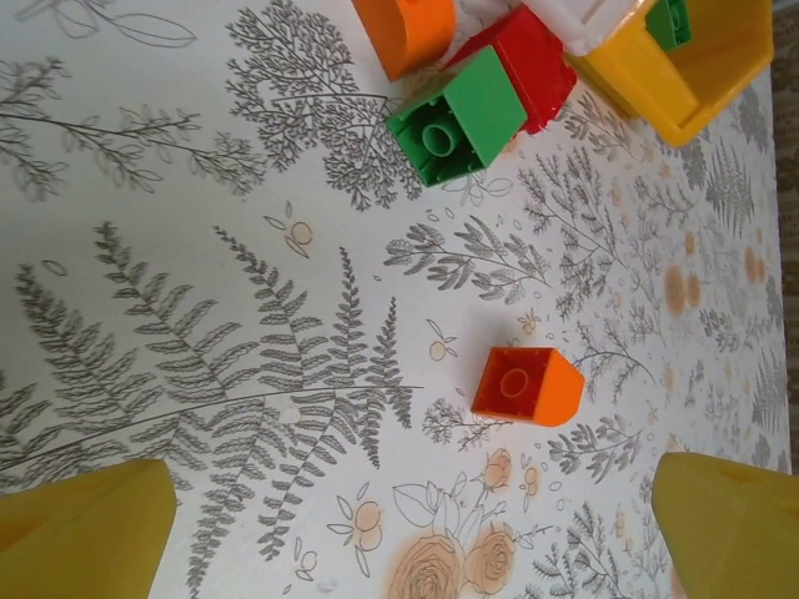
> If the goal is to get the orange lego at pixel (528,383) farther from the photo's vertical midline, should I tap its right or left side? Return JSON.
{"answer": "left"}
> Tapping the orange lego at pixel (528,383) on its left edge sends it which way, toward the centre or away from the centre of the image? Return JSON.
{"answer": "away from the centre"}
